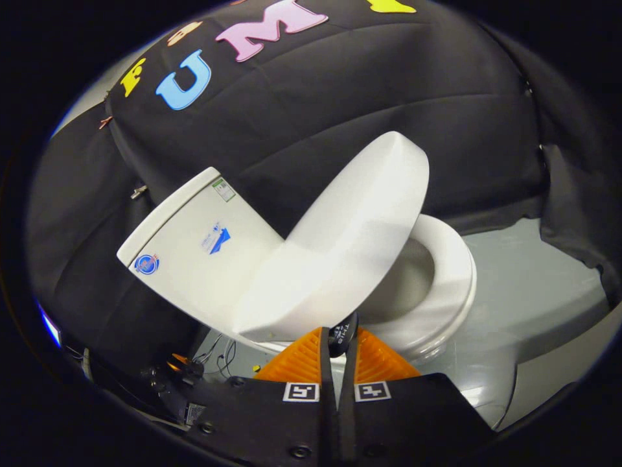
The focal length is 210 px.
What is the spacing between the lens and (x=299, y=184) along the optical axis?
75.2 centimetres

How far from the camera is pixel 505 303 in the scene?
0.32 m

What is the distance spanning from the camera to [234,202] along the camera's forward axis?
0.52 metres

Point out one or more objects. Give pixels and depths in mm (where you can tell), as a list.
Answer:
- seat (449,285)
- tank (183,272): 367 mm

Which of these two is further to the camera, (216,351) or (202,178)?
(216,351)

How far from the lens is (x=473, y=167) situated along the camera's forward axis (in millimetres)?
483

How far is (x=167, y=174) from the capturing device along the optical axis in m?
0.95

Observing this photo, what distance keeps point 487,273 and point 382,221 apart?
0.53m

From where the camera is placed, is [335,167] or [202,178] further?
[335,167]

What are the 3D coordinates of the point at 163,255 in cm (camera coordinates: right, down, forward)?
(-29.3, 4.4, 34.4)

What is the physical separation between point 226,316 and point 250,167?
61.2cm

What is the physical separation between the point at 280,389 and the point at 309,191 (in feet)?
2.43

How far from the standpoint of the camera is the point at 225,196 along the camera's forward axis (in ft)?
1.63

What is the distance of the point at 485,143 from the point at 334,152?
0.48 m

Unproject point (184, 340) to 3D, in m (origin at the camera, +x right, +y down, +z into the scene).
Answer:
(-0.782, 0.703, 0.938)

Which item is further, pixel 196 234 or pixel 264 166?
pixel 264 166

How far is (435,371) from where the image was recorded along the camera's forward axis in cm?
31.3

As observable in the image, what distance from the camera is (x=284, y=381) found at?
7.6 cm
